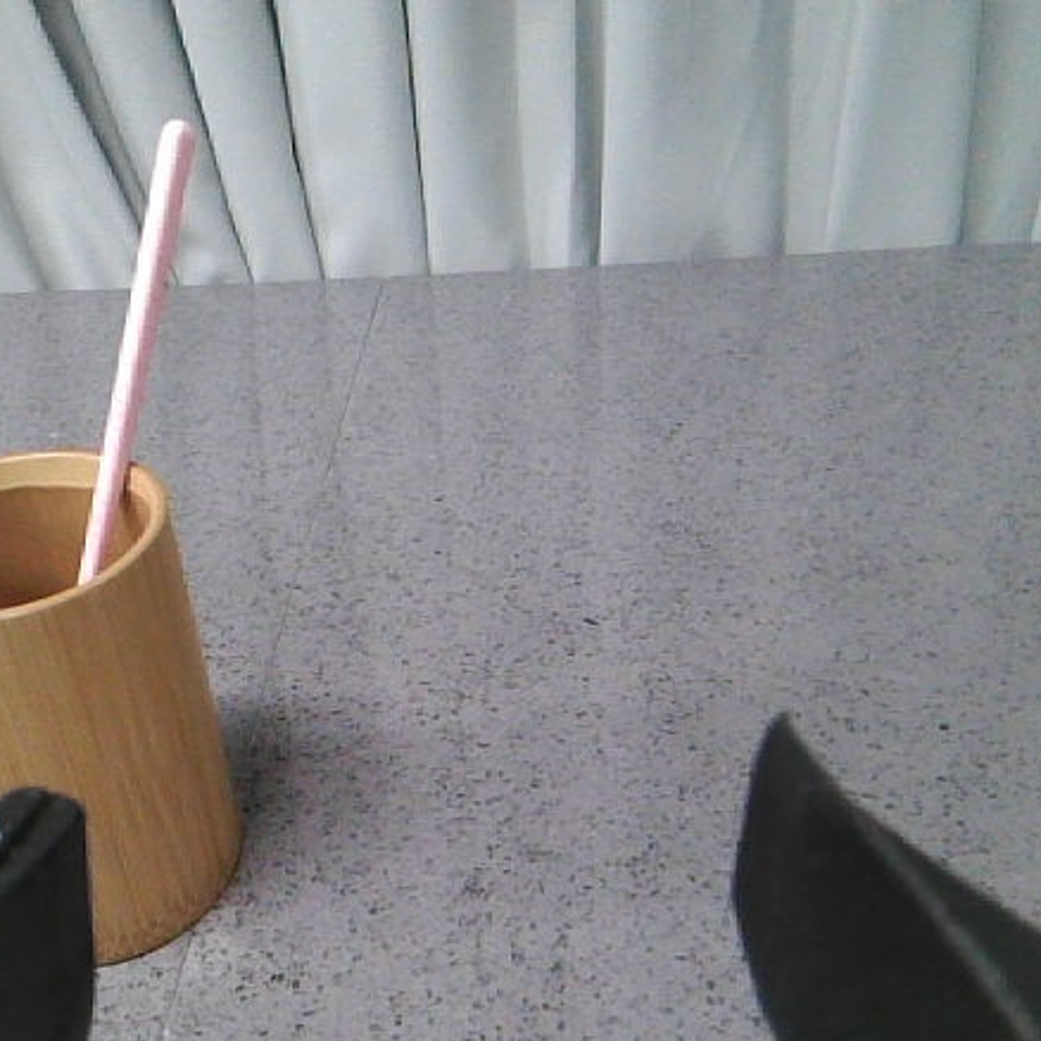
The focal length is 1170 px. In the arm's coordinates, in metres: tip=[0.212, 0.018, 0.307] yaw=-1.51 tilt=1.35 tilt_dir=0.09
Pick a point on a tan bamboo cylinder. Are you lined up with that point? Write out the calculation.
Tan bamboo cylinder: pixel (39, 678)
Spot straight below the gripper: below the picture
Offset right in the picture ≈ -0.099 m
Offset up in the picture ≈ 0.141 m
Picture right, in the arm's axes = (cos(yaw), sin(yaw)) = (cos(-1.51), sin(-1.51)) = (0.061, -0.998)
Picture up, in the arm's axes = (-sin(yaw), cos(yaw)) = (0.998, 0.061)
Move = offset right · picture right + offset up · picture up = -0.099 · (0.061, -0.998) + 0.141 · (0.998, 0.061) = (0.135, 0.107) m
New position = tip + move = (0.212, 0.018) + (0.135, 0.107) = (0.347, 0.125) m
Distance to move = √(0.135² + 0.107²) = 0.172 m
Lined up (within 0.02 m)? 0.172 ≥ 0.02, so no
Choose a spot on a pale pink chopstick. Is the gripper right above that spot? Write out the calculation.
Pale pink chopstick: pixel (177, 143)
Spot straight below the gripper: below the picture
Offset right in the picture ≈ -0.055 m
Offset up in the picture ≈ 0.235 m
Picture right, in the arm's axes = (cos(yaw), sin(yaw)) = (cos(-1.51), sin(-1.51)) = (0.061, -0.998)
Picture up, in the arm's axes = (-sin(yaw), cos(yaw)) = (0.998, 0.061)
Move = offset right · picture right + offset up · picture up = -0.055 · (0.061, -0.998) + 0.235 · (0.998, 0.061) = (0.231, 0.069) m
New position = tip + move = (0.212, 0.018) + (0.231, 0.069) = (0.443, 0.087) m
Distance to move = √(0.231² + 0.069²) = 0.241 m
Lined up (within 0.02 m)? 0.241 ≥ 0.02, so no
